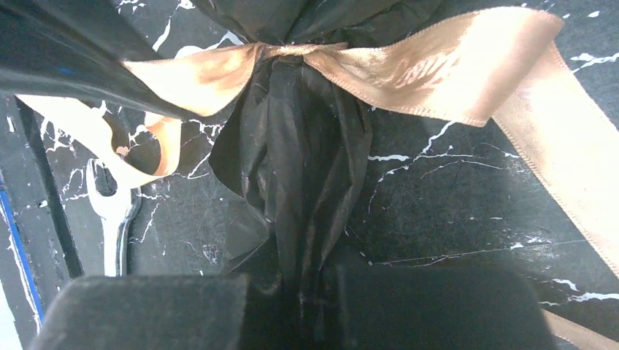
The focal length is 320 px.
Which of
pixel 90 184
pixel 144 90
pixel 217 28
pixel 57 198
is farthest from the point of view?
pixel 57 198

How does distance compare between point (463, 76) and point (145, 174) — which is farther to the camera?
point (145, 174)

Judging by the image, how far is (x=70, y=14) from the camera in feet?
0.256

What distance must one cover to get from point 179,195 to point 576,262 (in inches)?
7.62

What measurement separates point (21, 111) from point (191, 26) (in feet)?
0.679

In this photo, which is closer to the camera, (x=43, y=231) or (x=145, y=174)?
(x=145, y=174)

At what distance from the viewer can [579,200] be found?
0.108 m

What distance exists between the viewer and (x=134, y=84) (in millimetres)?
98

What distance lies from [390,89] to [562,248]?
89 millimetres

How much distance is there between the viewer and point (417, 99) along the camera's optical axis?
0.083 metres

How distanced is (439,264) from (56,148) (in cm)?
28.1

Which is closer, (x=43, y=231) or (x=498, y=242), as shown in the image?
(x=498, y=242)

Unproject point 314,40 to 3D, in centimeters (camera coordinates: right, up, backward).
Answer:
(0.1, 4.2, -9.5)

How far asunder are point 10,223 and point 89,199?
0.442 feet

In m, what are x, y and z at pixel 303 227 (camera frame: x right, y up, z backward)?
(-0.002, -0.013, -0.082)

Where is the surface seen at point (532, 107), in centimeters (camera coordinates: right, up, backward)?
(7.8, 2.5, -10.9)

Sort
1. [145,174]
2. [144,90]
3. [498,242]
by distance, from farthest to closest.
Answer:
1. [145,174]
2. [498,242]
3. [144,90]

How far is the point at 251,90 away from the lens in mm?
95

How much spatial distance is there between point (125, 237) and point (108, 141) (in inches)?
2.63

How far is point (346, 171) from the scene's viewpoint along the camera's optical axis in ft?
0.299

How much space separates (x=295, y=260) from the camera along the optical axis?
0.254 feet

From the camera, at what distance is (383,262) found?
144 millimetres

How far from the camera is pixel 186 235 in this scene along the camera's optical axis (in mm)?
196
